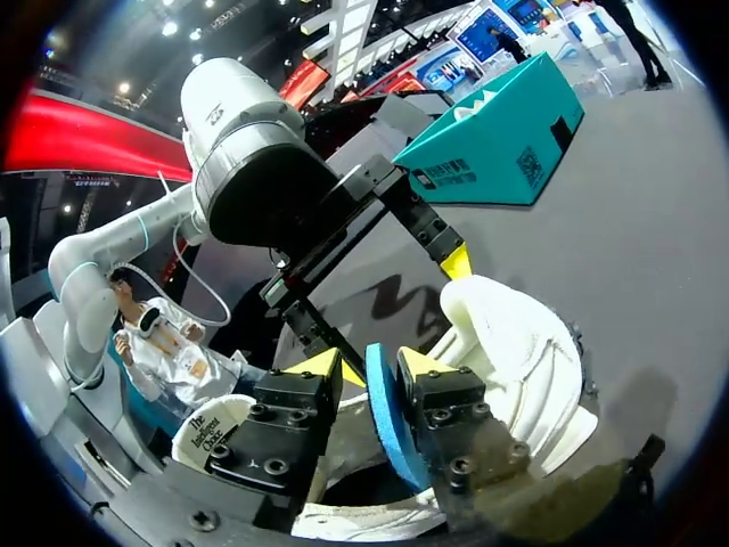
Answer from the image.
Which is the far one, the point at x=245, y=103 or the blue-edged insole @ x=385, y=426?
The point at x=245, y=103.
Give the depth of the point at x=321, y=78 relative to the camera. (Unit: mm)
4671 mm.
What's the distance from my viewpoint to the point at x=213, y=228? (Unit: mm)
101 mm.
